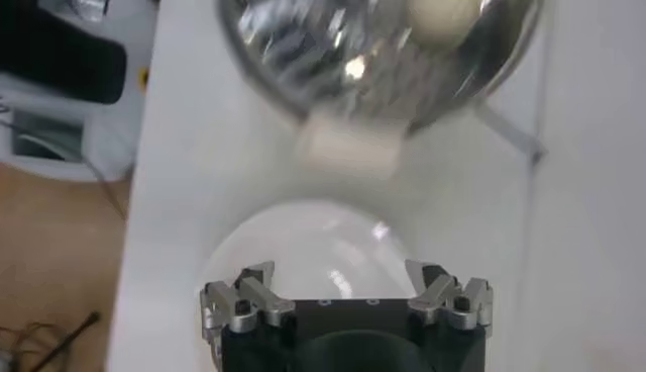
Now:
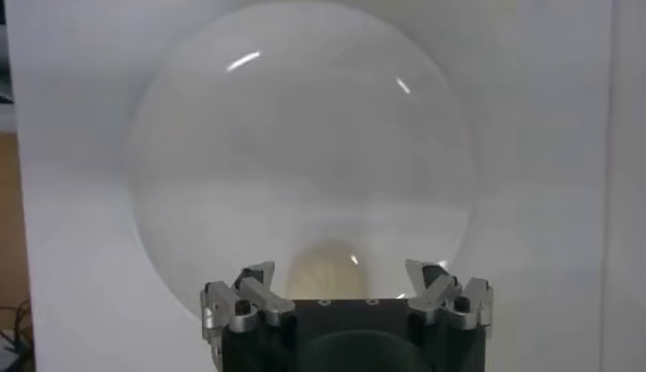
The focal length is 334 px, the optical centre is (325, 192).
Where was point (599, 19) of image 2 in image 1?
[515, 221]
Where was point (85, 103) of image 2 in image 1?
[170, 242]
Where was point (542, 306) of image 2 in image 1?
out of view
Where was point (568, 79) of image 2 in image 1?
[492, 258]
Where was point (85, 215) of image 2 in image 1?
[154, 317]
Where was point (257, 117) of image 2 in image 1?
[282, 265]
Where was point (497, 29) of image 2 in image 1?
[447, 221]
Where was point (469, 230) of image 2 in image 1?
hidden
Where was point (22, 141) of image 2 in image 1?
[125, 262]
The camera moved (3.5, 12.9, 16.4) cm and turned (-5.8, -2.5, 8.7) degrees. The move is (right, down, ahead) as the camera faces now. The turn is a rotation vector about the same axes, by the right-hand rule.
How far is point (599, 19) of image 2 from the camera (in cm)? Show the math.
Match in image 1: (515, 221)
Lens distortion: small
Without the rotation = (515, 221) rotated by (5.8, 2.5, -8.7) degrees = (535, 157)
Disparity in y = 157 - 19 = 138 px
Pixels from centre = 157 - 192 = -35 px
Depth = (focal length * move down - pixels from centre * move ahead) / disparity = (334 * 12.9 - (-35) * 16.4) / 138 = (4308.6 - (-574)) / 138 = 4882.6 / 138 = 35.4 cm
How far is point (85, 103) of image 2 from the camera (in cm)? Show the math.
Match in image 1: (170, 242)
Lens distortion: small
Without the rotation = (170, 242) rotated by (5.8, 2.5, -8.7) degrees = (196, 228)
Disparity in y = 228 - 103 = 125 px
Pixels from centre = 228 - 192 = 36 px
Depth = (focal length * move down - pixels from centre * move ahead) / disparity = (334 * 12.9 - 36 * 16.4) / 125 = (4308.6 - 590.4) / 125 = 3718.2 / 125 = 29.7 cm
